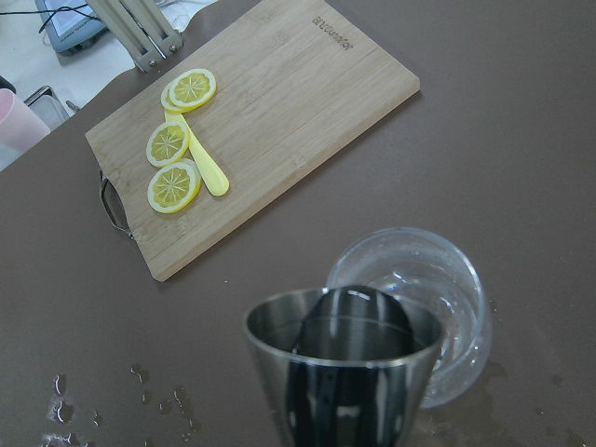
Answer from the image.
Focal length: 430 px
### For this image, determine the depth of the spot at 301,384. Round it.
18cm.

### Which one's further back, the spot at 28,116 or the spot at 42,379?
The spot at 28,116.

### is the camera less than 80cm away from the spot at 241,347
Yep.

